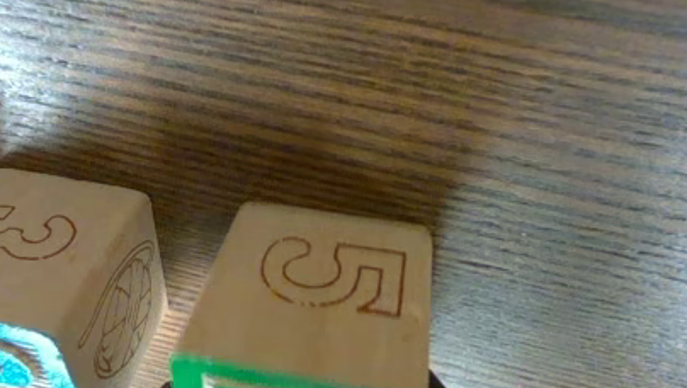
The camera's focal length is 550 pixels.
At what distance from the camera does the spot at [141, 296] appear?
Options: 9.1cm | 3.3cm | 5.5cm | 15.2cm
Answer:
9.1cm
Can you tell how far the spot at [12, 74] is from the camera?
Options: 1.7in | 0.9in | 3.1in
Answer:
3.1in
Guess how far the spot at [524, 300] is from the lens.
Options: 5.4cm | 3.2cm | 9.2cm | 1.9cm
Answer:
9.2cm
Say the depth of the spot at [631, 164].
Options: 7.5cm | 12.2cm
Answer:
7.5cm
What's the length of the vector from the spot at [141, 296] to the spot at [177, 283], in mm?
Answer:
11mm
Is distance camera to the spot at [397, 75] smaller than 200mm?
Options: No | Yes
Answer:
Yes
